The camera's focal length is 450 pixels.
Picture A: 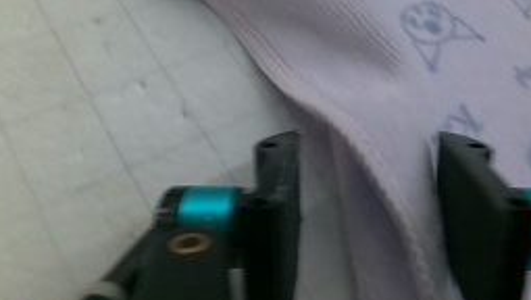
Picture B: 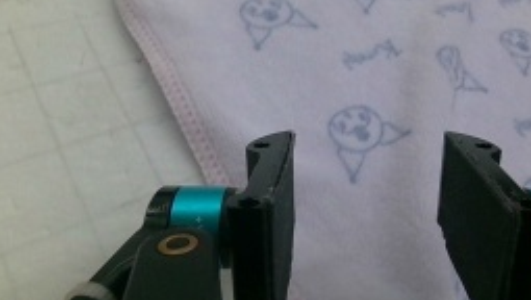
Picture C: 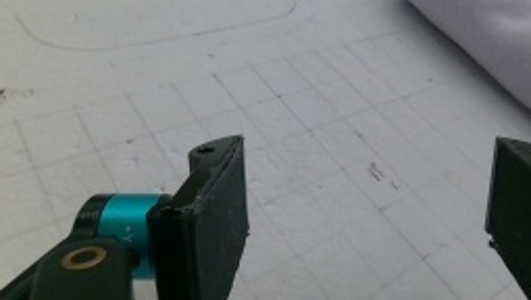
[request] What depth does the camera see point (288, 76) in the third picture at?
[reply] 21.5 cm
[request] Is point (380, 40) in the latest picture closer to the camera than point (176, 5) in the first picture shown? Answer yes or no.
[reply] no
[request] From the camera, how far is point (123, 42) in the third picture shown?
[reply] 21.4 cm
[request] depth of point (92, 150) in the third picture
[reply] 16.7 cm
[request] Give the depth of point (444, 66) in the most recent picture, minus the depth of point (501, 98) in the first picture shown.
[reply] 11.8 cm
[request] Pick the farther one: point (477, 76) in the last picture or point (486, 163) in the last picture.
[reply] point (477, 76) in the last picture
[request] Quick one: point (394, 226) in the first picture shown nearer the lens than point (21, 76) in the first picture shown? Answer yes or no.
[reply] yes
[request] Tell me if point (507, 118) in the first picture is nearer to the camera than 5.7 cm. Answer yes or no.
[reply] no
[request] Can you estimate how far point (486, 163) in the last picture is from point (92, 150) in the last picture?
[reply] 16.3 cm
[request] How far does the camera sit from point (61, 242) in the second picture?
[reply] 11.6 cm
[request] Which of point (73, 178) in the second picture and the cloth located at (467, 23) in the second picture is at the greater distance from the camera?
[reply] the cloth located at (467, 23) in the second picture
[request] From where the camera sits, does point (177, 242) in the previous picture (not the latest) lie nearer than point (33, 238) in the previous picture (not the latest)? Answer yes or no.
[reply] yes
